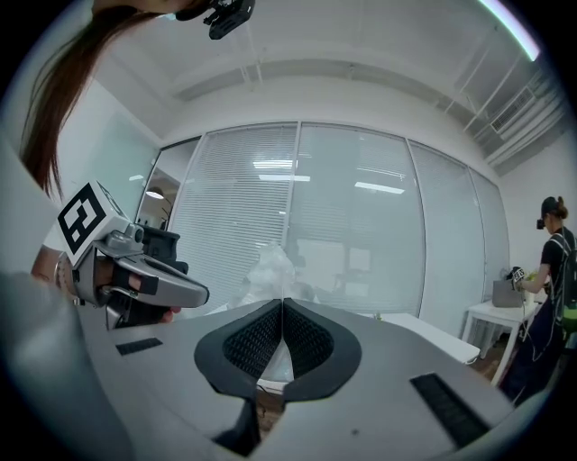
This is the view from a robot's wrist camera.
pixel (314, 285) depth from viewpoint = 0.823 m
lens-to-pixel (292, 141) distance = 1.065 m
depth reading for pixel (188, 247) = 0.981 m
pixel (383, 248) camera depth = 0.799 m
nearest pick (pixel (397, 178), pixel (380, 302)) = pixel (380, 302)
pixel (356, 157) z distance from camera = 0.950 m
